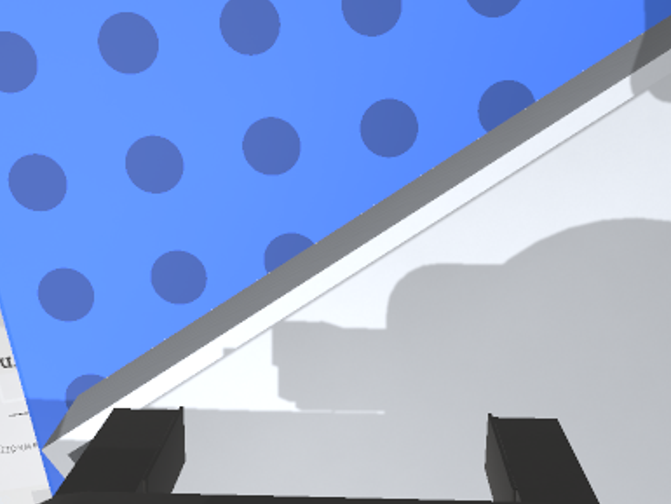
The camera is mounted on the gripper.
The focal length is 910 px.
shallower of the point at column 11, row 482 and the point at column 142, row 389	the point at column 142, row 389
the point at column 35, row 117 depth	23 cm
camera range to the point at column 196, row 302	24 cm
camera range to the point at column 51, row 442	22 cm
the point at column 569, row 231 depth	24 cm
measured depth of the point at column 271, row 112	23 cm
